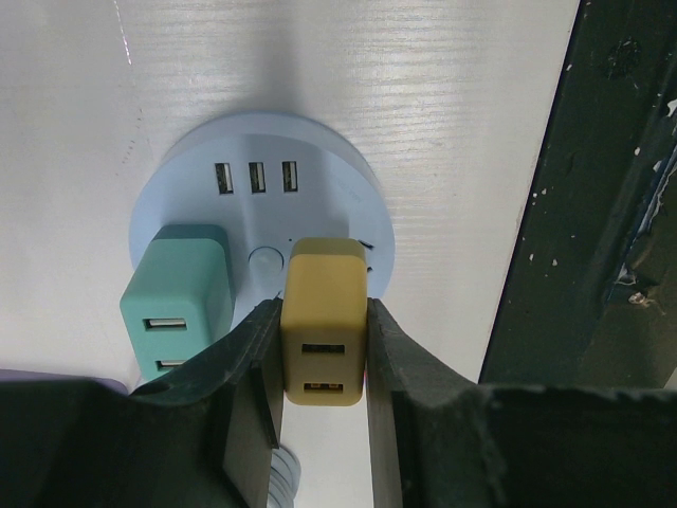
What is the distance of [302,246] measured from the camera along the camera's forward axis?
0.14 metres

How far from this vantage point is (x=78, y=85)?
154 mm

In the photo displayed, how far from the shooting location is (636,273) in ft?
0.73

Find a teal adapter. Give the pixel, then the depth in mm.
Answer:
(178,297), 123 mm

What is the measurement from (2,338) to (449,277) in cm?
23.7

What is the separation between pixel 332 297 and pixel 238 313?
0.243ft

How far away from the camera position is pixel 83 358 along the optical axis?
0.746 feet

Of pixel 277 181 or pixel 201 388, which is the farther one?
pixel 277 181

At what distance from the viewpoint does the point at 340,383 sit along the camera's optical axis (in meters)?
0.13

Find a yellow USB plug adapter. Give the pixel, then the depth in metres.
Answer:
[325, 323], 0.117 metres

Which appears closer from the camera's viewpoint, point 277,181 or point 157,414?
point 157,414

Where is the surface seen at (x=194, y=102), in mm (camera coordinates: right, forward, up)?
(-58, 160, 61)

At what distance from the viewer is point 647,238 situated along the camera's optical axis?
0.21m

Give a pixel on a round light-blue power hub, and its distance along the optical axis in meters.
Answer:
[318, 148], 0.147 meters

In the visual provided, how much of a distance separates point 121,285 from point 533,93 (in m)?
0.21

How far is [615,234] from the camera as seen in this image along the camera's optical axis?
21.0 cm

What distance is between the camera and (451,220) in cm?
19.9

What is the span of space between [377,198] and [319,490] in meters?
0.27

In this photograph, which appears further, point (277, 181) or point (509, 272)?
point (509, 272)

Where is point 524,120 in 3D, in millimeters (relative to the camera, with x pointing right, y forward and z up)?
(77, 175, 59)
